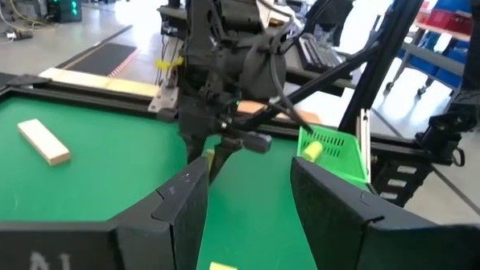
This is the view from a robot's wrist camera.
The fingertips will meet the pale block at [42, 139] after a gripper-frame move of 30.5 cm left, 10.6 cm down and 28.8 cm forward.
